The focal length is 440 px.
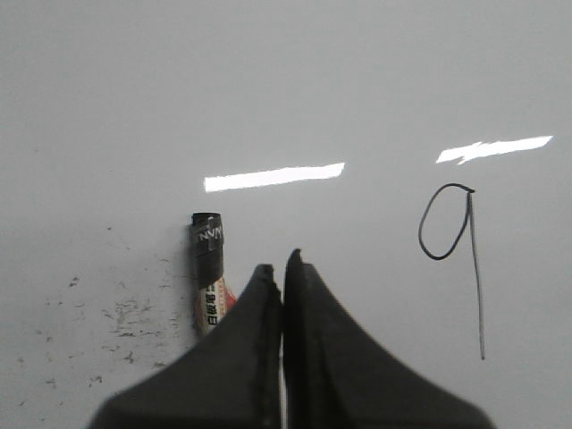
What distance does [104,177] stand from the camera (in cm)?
30.3

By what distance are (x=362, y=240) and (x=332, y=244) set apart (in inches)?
0.97

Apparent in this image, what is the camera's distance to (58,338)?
0.967ft

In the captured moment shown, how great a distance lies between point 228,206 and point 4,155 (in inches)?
5.88

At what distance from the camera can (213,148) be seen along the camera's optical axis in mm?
320

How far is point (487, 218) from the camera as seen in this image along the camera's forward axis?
0.373 metres

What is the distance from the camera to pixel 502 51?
37.4cm

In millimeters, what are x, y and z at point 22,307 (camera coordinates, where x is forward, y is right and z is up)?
(290, -173, -74)

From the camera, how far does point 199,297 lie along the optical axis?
0.299 meters

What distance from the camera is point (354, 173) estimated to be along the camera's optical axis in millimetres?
346

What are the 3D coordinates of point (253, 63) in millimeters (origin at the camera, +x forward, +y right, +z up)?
(328, -25, 98)

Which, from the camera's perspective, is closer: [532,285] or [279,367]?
[279,367]

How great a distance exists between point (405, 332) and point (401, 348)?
0.040ft

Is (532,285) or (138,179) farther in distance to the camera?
(532,285)

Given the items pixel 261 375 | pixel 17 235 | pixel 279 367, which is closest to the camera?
pixel 261 375

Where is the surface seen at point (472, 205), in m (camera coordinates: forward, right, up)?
(0.370, 0.156, -0.009)

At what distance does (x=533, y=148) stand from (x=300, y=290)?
1.150ft

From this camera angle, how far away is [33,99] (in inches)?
11.56

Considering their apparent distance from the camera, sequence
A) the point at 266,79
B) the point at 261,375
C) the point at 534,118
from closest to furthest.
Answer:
1. the point at 261,375
2. the point at 266,79
3. the point at 534,118

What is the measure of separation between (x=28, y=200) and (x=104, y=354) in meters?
0.115

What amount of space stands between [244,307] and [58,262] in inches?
9.59

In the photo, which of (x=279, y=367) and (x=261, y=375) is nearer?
(x=261, y=375)

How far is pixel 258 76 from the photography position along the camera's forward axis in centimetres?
32.9
